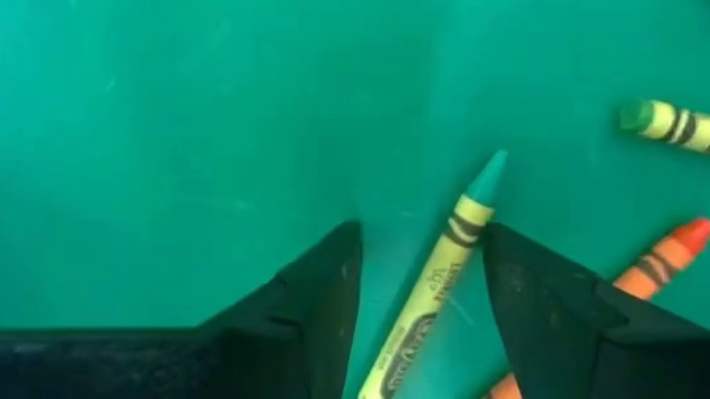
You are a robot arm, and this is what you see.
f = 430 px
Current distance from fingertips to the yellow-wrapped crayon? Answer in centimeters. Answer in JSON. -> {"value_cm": 0.9}
